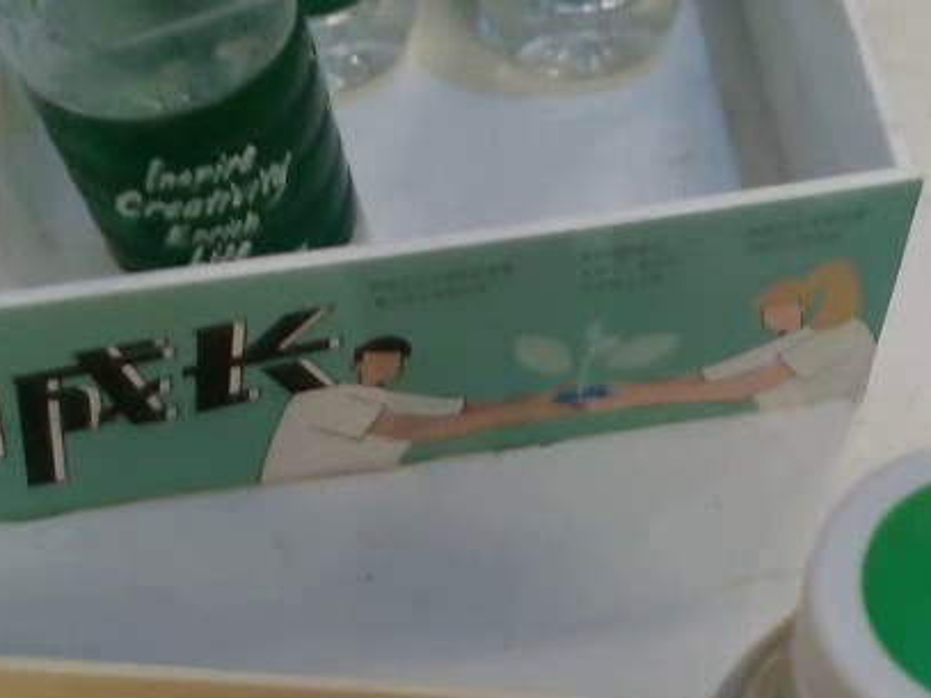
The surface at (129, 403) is 0.04 m above the table.
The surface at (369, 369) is 0.04 m above the table.
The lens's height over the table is 0.31 m.
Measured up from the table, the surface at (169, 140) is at 0.09 m.
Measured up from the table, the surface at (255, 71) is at 0.10 m.
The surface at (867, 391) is 0.00 m above the table.
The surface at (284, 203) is 0.07 m above the table.
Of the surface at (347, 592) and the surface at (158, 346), the surface at (347, 592) is lower.
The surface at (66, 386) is 0.05 m above the table.
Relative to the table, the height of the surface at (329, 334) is 0.06 m.
